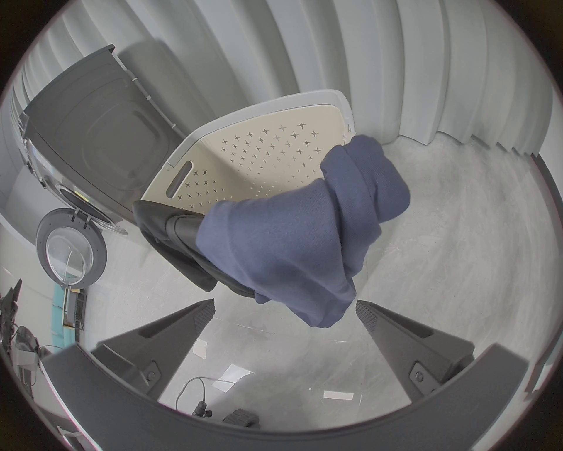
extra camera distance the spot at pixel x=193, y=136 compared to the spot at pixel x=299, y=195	24 cm
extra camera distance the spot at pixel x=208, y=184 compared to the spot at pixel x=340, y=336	8 cm
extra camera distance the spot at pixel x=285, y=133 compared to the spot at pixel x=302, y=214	20 cm
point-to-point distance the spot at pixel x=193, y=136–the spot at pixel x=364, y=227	43 cm
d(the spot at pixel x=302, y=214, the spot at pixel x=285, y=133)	27 cm
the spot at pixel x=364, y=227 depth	8 cm
